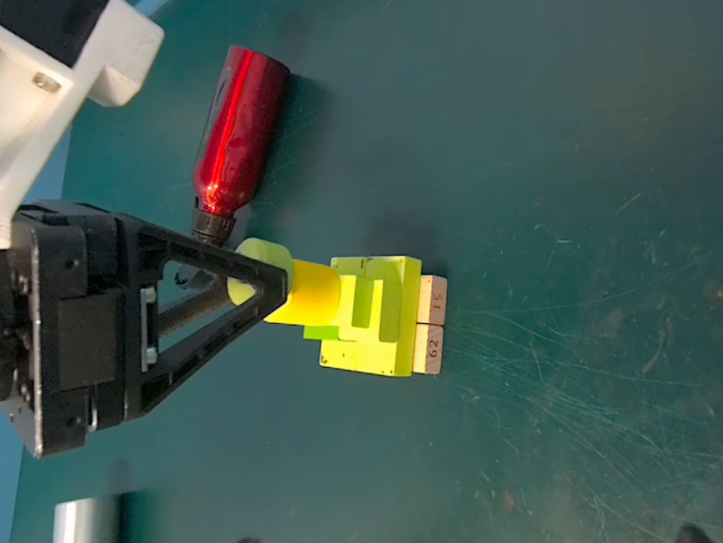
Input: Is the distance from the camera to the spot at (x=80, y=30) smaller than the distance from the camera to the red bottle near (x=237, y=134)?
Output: Yes
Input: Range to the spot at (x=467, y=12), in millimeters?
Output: 331 mm
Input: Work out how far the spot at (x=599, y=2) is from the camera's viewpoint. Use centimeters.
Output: 26.7 cm
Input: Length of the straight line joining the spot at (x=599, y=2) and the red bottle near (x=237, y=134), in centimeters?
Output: 27.0 cm
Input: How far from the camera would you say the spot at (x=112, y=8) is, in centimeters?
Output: 20.7 cm
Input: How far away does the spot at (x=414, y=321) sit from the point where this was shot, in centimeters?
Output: 30.7 cm
